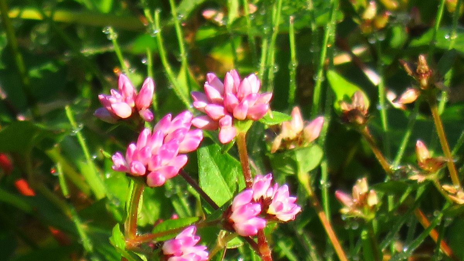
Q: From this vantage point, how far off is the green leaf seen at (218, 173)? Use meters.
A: Approx. 0.158 m.
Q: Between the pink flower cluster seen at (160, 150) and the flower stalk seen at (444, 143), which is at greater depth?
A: The flower stalk.
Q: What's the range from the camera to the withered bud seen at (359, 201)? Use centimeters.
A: Approx. 16.9 cm.
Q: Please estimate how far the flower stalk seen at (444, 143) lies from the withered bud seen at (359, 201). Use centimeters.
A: Approx. 1.9 cm.
